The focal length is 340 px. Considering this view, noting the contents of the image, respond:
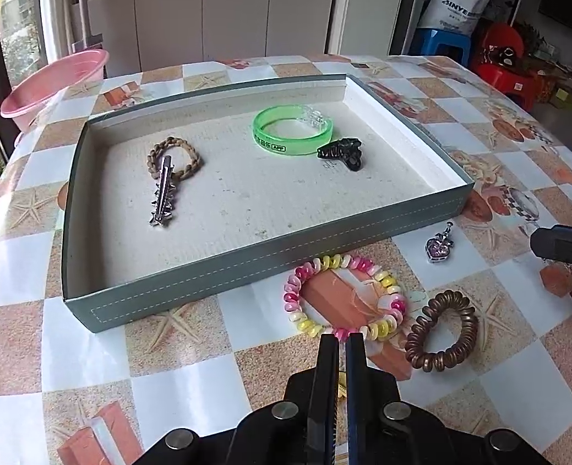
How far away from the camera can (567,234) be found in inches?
5.85

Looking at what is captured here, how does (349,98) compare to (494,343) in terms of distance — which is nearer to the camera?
(494,343)

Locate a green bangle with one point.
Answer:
(292, 135)

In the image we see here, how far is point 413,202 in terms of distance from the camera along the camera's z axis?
0.702ft

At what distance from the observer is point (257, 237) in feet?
0.751

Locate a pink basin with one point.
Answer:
[55,80]

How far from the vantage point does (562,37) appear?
1906 millimetres

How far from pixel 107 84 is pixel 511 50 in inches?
84.09

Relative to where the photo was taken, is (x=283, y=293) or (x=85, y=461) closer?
(x=85, y=461)

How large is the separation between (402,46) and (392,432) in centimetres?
170.7

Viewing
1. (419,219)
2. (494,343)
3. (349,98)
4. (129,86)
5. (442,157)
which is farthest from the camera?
(129,86)

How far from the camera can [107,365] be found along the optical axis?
0.547 feet

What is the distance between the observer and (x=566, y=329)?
180mm

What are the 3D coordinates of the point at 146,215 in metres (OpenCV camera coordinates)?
(-0.106, -0.014, 0.241)

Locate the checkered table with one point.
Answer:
(185, 391)

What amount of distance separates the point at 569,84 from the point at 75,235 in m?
3.441

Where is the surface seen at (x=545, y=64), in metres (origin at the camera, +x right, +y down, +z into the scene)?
(2.040, -1.463, 1.931)

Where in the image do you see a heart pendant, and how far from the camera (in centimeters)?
(438, 247), 22.5 centimeters

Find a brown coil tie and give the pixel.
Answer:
[441, 331]

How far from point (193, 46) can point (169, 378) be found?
150.6cm

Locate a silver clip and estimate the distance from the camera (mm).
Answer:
(168, 171), 256 mm

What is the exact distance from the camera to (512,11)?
157.3cm

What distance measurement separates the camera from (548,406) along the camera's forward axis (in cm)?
14.4
